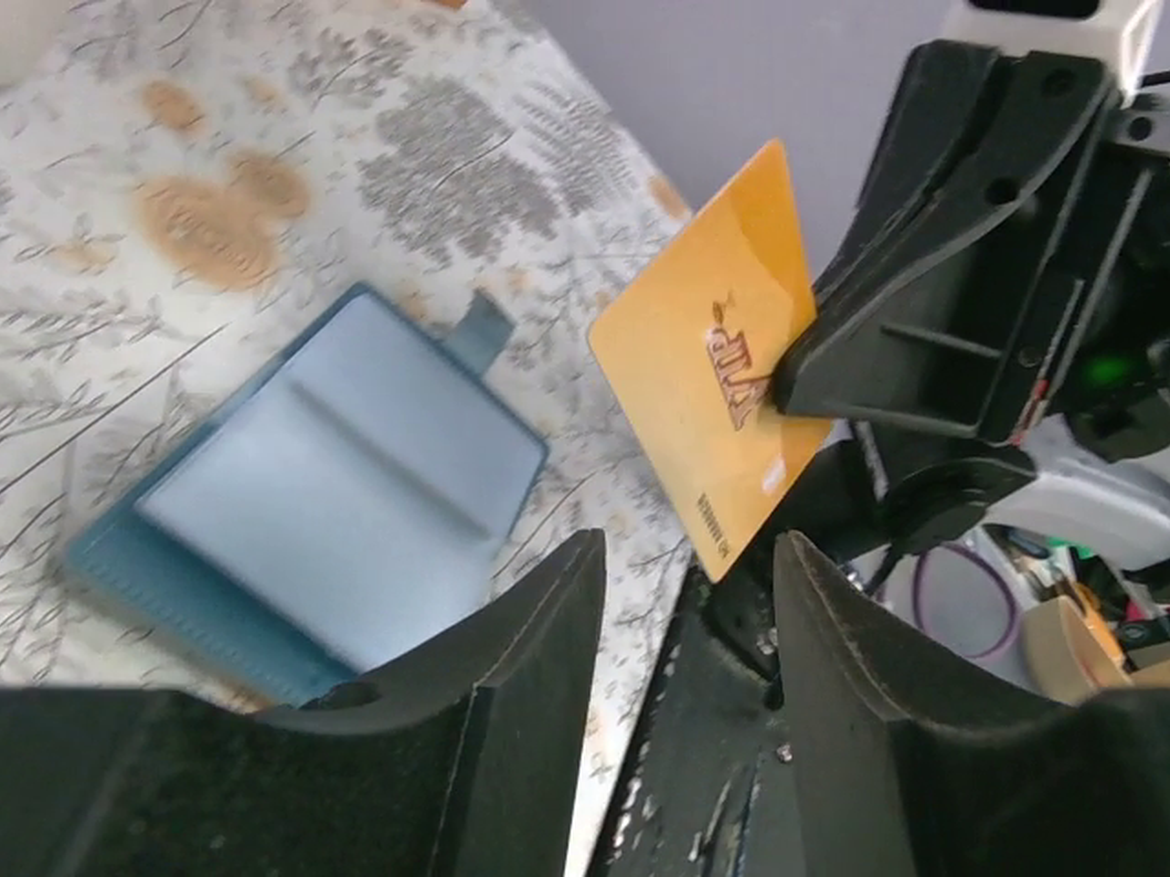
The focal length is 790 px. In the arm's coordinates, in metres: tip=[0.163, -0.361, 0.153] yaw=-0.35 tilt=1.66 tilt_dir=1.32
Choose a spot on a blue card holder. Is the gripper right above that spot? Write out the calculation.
Blue card holder: at (302, 539)
Spot straight below the gripper: (316, 768)
Gap right in the picture ≈ -0.034 m
Gap up in the picture ≈ 0.050 m
Picture right, in the arm's axes = (cos(yaw), sin(yaw)) = (cos(-0.35), sin(-0.35)) = (0.939, -0.343)
Picture up, in the arm's axes = (-sin(yaw), cos(yaw)) = (0.343, 0.939)
Move = gap right × picture right + gap up × picture up = -0.034 × (0.939, -0.343) + 0.050 × (0.343, 0.939) = (-0.015, 0.059) m
Target = tip + move = (0.163, -0.361) + (-0.015, 0.059) = (0.148, -0.302) m
Length of the move = √((-0.015)² + 0.059²) = 0.061 m
Lined up (within 0.02 m)? 0.061 ≥ 0.02, so no
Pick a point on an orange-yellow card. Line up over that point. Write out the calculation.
Orange-yellow card: at (706, 318)
Spot straight below the gripper: (316, 768)
Gap right in the picture ≈ -0.024 m (measured parallel to the ground, though from here the point appears right of the landing spot)
Gap up in the picture ≈ 0.024 m
Picture right, in the arm's axes = (cos(yaw), sin(yaw)) = (cos(-0.35), sin(-0.35)) = (0.939, -0.343)
Picture up, in the arm's axes = (-sin(yaw), cos(yaw)) = (0.343, 0.939)
Move = gap right × picture right + gap up × picture up = -0.024 × (0.939, -0.343) + 0.024 × (0.343, 0.939) = (-0.014, 0.031) m
Target = tip + move = (0.163, -0.361) + (-0.014, 0.031) = (0.149, -0.330) m
Length of the move = √((-0.014)² + 0.031²) = 0.034 m
Lined up to begin with (within 0.02 m)? 0.034 ≥ 0.02, so no
